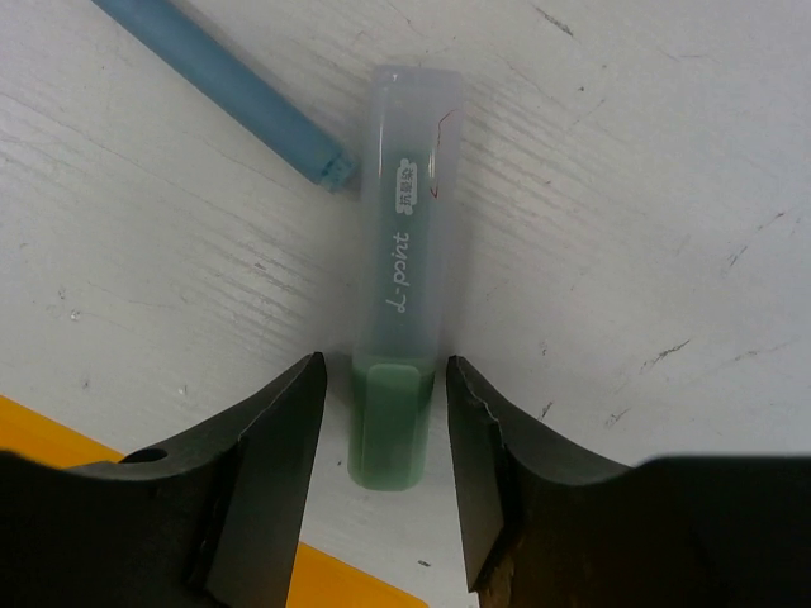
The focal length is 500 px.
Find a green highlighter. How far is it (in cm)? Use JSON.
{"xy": [415, 129], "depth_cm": 12.1}
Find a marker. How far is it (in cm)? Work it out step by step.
Location: (170, 34)
Opposite edges: (212, 99), (242, 63)
Size in pixels = √((242 − 212)² + (99 − 63)²) = 47 px
Physical size ≈ 1.1 cm
Depth = focal length × physical size ÷ size in pixels = 500 × 1.1 ÷ 47 = 11.7 cm
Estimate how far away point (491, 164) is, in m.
0.13
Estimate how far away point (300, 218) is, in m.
0.14
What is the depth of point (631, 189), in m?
0.13
